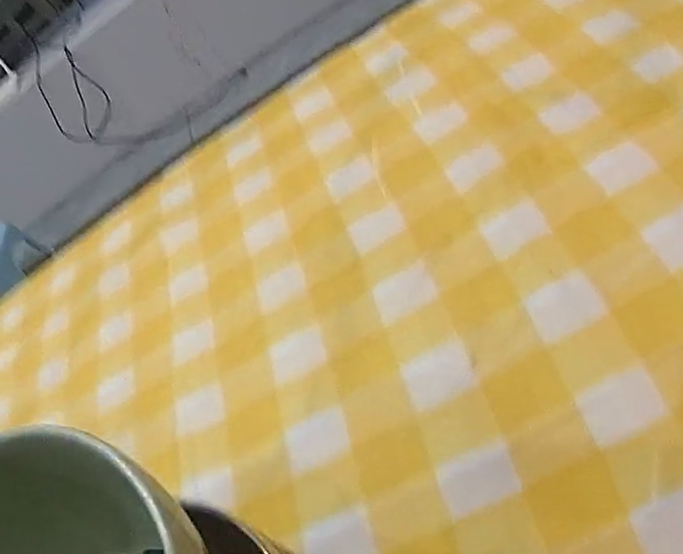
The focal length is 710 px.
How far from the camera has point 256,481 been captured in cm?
32.3

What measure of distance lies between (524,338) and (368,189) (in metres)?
0.153

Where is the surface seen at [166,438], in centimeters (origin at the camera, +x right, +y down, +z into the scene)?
(-9.3, 8.6, 37.3)

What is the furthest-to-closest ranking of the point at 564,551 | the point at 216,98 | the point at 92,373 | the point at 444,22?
the point at 216,98, the point at 444,22, the point at 92,373, the point at 564,551

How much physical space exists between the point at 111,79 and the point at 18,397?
4.109 feet

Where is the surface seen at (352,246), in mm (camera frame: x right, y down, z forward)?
(6, -17, 393)

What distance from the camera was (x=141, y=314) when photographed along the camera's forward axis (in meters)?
0.461

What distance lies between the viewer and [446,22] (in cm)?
49.4

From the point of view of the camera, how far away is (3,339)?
1.814 ft

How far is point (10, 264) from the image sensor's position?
1428 millimetres

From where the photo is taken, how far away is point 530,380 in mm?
285

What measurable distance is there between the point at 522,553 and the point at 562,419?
0.054m

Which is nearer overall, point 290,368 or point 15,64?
point 290,368

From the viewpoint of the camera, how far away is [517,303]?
1.025 ft

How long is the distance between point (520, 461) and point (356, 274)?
0.482 ft

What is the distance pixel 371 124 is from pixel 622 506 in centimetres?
29.6

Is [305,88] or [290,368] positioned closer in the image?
[290,368]

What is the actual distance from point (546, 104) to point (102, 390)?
0.316 metres

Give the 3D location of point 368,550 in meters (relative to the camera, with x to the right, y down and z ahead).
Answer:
(0.013, 0.106, 0.270)

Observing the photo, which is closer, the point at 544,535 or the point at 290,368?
the point at 544,535

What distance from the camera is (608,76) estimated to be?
0.374 m

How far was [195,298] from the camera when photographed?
0.441 m

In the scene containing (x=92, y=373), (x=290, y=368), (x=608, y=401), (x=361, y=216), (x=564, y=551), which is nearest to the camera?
(x=564, y=551)
